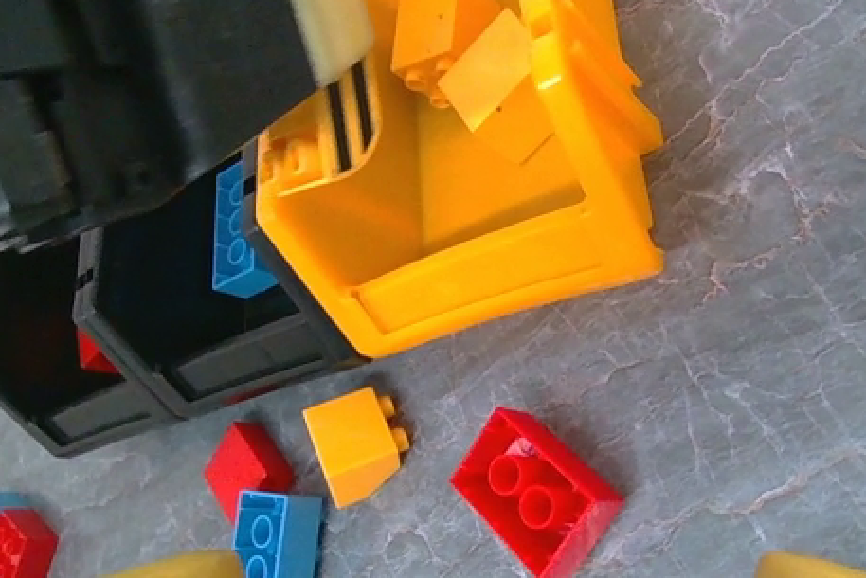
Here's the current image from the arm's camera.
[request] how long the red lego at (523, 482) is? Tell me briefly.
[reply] 5.0 centimeters, roughly.
